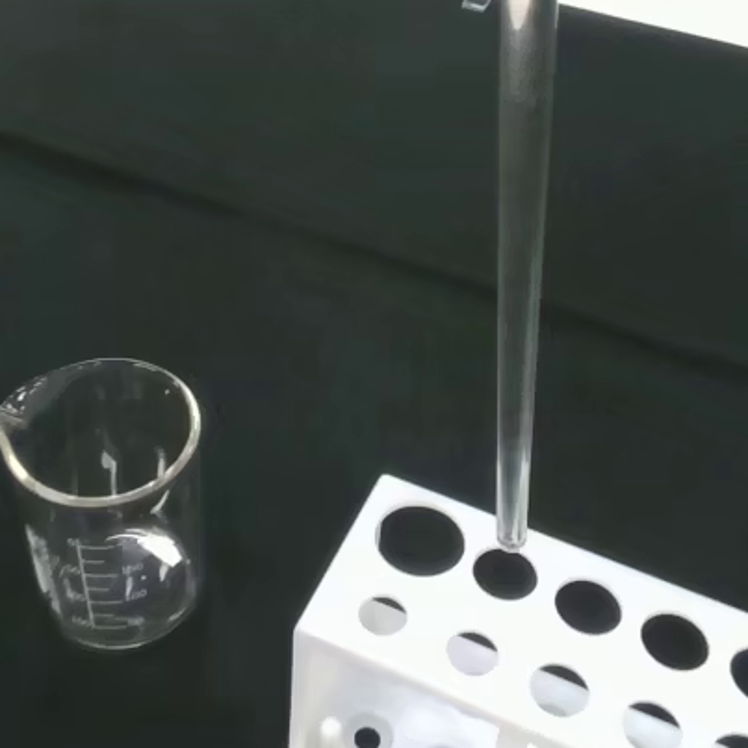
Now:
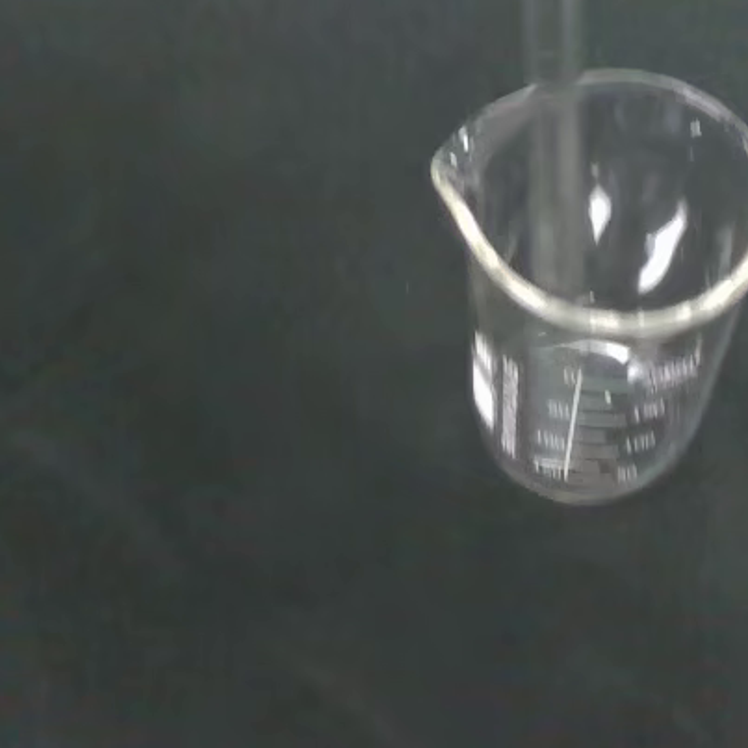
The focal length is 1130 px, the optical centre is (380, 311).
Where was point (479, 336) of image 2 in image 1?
[27, 527]
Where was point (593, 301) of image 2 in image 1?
[117, 509]
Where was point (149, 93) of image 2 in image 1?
out of view
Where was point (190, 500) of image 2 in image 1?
out of view
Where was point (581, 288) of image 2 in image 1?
[107, 501]
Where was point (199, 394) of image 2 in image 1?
out of view
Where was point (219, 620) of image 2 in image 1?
out of view
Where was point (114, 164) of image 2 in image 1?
out of view
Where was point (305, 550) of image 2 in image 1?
out of view
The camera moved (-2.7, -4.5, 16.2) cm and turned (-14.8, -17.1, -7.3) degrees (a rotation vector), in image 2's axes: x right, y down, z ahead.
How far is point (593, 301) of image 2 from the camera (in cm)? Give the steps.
Match in image 1: (117, 509)
Lens distortion: small
Without the rotation = (117, 509) rotated by (14.8, 17.1, 7.3) degrees = (457, 200)
Parallax in x = 457 - 593 = -136 px
Pixels from centre = 457 - 380 = 77 px
Depth = (focal length * move right - pixels from centre * move ahead) / parallax = (1130 * (-2.7) - 77 * 16.2) / (-136) = (-3051 - 1247.4) / (-136) = -4298.4 / (-136) = 31.6 cm
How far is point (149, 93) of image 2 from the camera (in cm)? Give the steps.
Match in image 1: out of view, so can't triangulate
Estimated depth ~ 40.9 cm
